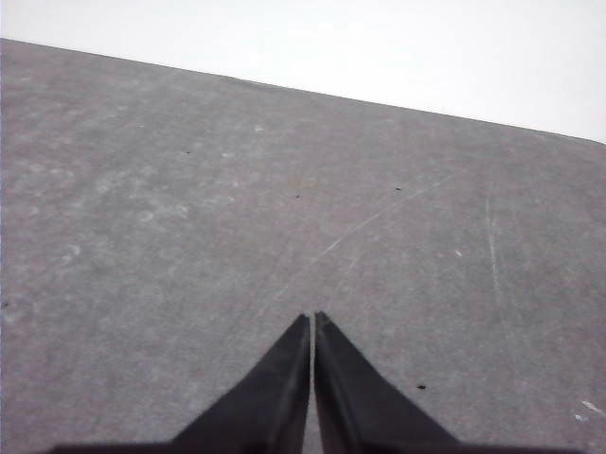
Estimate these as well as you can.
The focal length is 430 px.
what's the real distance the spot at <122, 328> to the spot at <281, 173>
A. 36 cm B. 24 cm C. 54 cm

B

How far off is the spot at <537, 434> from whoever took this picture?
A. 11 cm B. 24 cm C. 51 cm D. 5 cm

B

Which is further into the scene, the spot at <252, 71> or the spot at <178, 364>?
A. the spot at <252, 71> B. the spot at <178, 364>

A

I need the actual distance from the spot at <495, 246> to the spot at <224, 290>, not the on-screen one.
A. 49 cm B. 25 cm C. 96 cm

B

